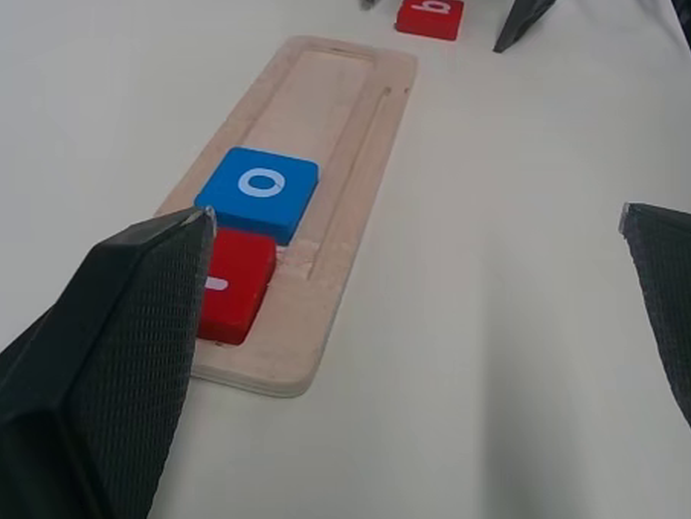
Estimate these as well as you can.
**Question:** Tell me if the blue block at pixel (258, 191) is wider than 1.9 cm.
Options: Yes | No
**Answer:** Yes

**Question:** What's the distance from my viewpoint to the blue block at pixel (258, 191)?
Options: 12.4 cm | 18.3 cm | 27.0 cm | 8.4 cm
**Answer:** 18.3 cm

